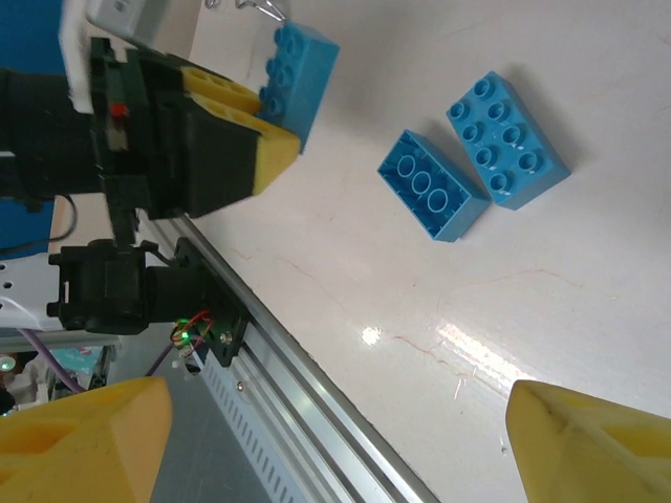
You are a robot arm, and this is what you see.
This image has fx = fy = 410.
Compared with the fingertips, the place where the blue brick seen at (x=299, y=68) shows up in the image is higher.
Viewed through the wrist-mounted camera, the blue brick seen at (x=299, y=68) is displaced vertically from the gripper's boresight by 6.1 cm up.
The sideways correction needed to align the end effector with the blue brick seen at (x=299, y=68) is 2.0 cm left.
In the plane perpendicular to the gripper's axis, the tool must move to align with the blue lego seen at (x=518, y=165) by 8.3 cm right and 2.3 cm up.
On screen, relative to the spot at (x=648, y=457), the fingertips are higher.
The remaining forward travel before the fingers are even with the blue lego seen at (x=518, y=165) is 11.9 cm.
